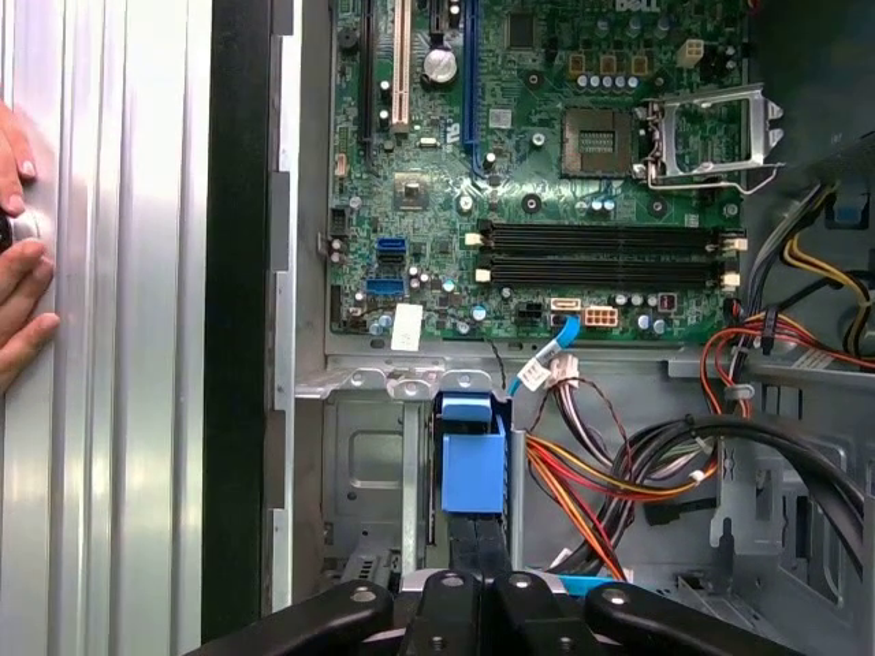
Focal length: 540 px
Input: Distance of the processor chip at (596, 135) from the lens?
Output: ~31.7 cm
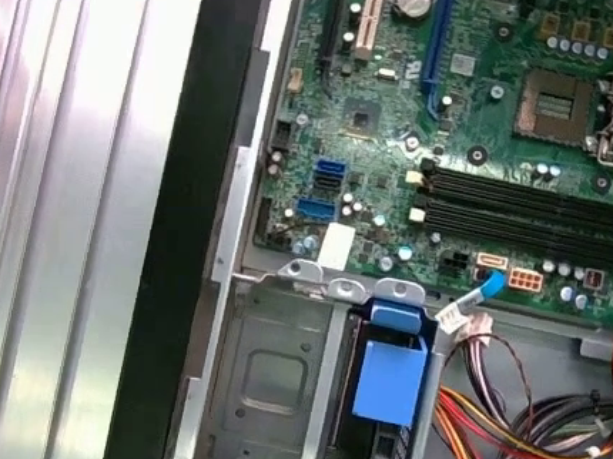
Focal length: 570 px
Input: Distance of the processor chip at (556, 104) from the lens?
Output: ~32.6 cm
